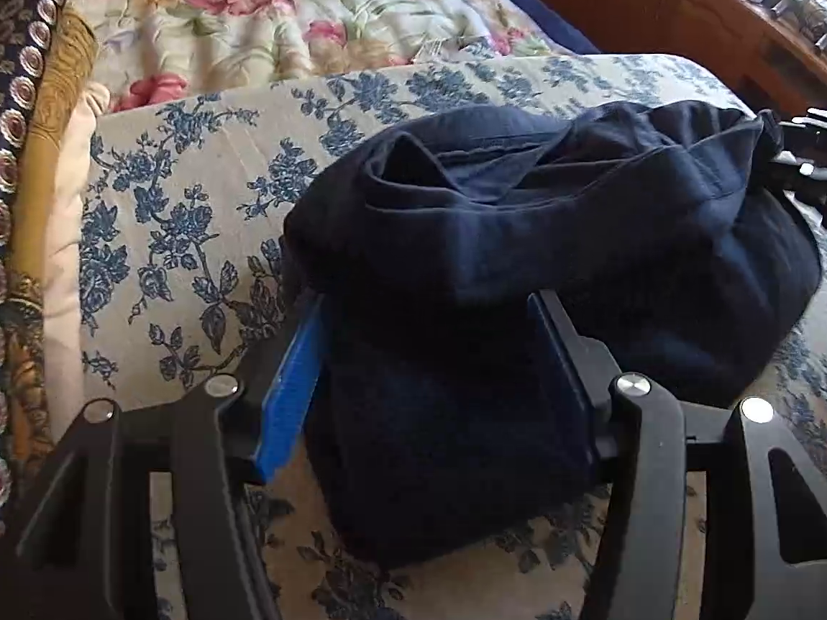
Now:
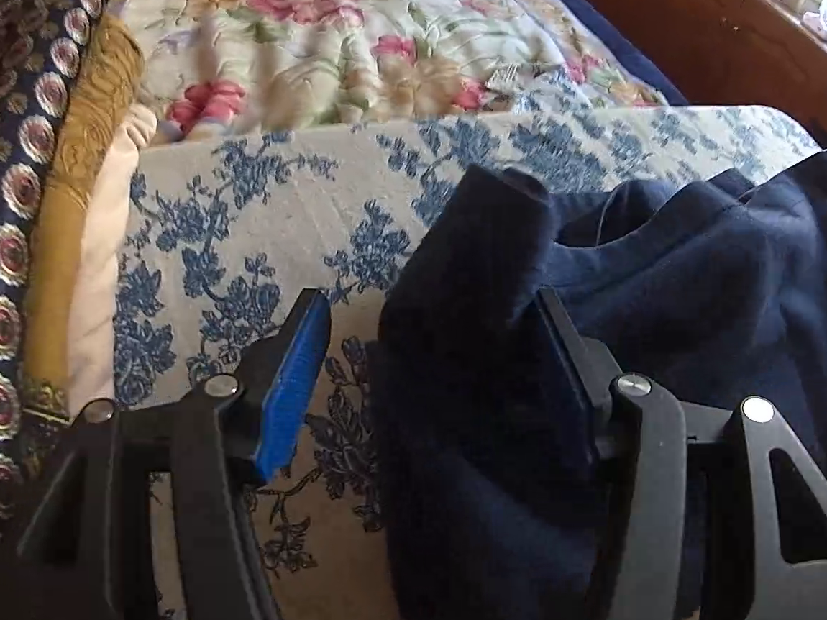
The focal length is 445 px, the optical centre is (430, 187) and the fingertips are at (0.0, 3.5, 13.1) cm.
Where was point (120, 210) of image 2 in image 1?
[83, 160]
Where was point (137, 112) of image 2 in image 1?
[93, 87]
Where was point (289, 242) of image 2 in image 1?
[219, 174]
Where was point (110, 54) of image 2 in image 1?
[71, 36]
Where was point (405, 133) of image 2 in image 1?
[315, 86]
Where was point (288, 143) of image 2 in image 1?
[218, 101]
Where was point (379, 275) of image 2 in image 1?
[291, 193]
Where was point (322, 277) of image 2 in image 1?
[246, 197]
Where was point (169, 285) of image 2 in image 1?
[123, 216]
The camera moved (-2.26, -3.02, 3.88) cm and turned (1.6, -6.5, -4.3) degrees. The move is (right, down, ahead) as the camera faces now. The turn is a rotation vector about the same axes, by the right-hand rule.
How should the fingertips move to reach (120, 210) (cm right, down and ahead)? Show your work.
Match in image 1: (83, 160)
Lens distortion: too large to triangulate
Depth ~ 15.3 cm
Right of the camera ~ -13.0 cm
Down from the camera ~ 1.0 cm
From the fingertips = (right, down, depth) - fingertips = (-13.0, 1.0, 15.3) - (0.0, 3.5, 13.1) = (-13.0, -2.5, 2.2) cm
Between the fingers? no
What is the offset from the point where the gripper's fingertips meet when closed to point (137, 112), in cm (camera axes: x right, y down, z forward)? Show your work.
Match in image 1: (93, 87)
Lens distortion: too large to triangulate
Depth ~ 19.3 cm
Right of the camera ~ -15.3 cm
Down from the camera ~ -3.9 cm
From the fingertips = (right, down, depth) - fingertips = (-15.3, -3.9, 19.3) - (0.0, 3.5, 13.1) = (-15.3, -7.4, 6.2) cm
Between the fingers? no
